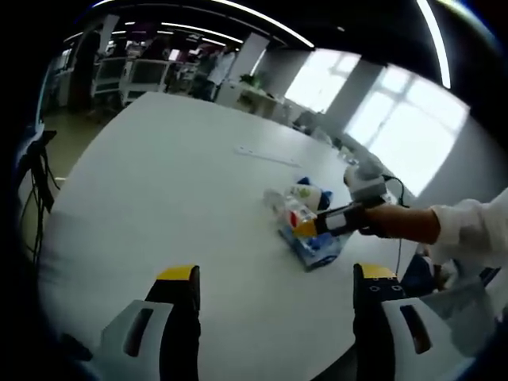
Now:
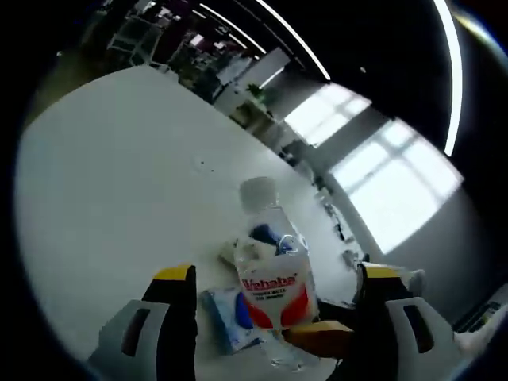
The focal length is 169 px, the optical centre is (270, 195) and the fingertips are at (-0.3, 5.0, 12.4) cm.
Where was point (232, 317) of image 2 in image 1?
[307, 244]
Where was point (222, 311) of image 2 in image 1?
[301, 239]
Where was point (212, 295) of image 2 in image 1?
[283, 232]
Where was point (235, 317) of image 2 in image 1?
[309, 244]
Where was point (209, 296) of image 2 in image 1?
[281, 233]
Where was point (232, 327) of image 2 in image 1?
[309, 250]
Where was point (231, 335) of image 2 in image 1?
[312, 252]
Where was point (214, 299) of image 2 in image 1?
[287, 234]
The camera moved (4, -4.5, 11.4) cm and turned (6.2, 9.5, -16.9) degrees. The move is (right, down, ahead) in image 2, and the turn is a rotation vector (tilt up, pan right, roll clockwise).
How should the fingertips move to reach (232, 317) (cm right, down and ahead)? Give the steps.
Same point in image 1: (307, 244)
Lens distortion: too large to triangulate
Depth by eye: about 20.5 cm
Right of the camera: about -5.8 cm
Down from the camera: about 18.7 cm
From the fingertips = (right, down, depth) - fingertips = (-5.8, 18.7, 20.5) - (-0.3, 5.0, 12.4) = (-5.5, 13.7, 8.1) cm
Between the fingers? no
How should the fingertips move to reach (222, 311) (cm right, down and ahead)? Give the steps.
Same point in image 1: (301, 239)
Lens distortion: too large to triangulate
Depth by eye: about 20.0 cm
Right of the camera: about -7.0 cm
Down from the camera: about 17.1 cm
From the fingertips = (right, down, depth) - fingertips = (-7.0, 17.1, 20.0) - (-0.3, 5.0, 12.4) = (-6.7, 12.1, 7.6) cm
Between the fingers? no
